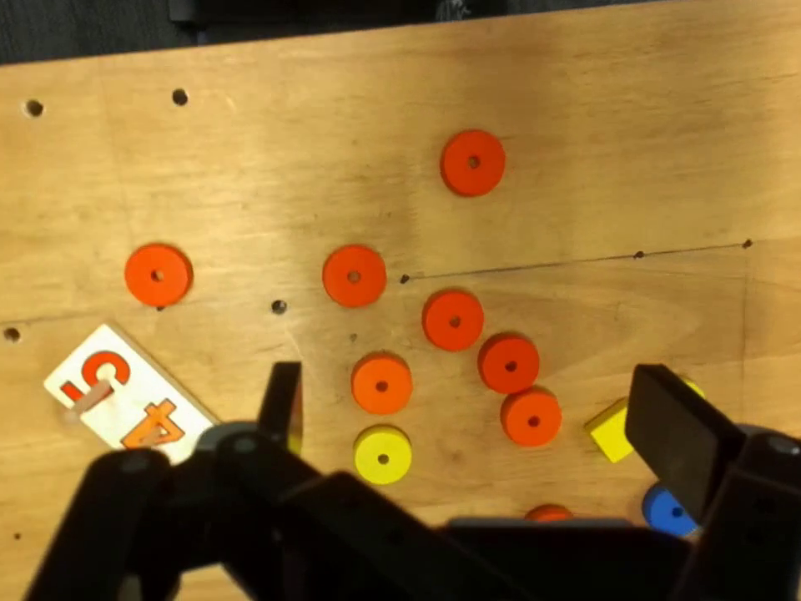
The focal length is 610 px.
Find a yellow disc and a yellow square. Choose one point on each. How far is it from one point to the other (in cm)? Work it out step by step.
Yellow disc: at (384, 457), depth: about 38.8 cm
Yellow square: at (609, 431), depth: about 38.3 cm
Offset across the image: about 14.2 cm
Depth offset = 38.8 - 38.3 = 0.5 cm
Straight-line distance = sqrt(offset across the image^2 + depth offset^2) = sqrt(14.2^2 + 0.5^2) = 14.2 cm
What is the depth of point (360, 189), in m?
0.355
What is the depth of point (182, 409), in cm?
36.5
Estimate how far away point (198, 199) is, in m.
0.352
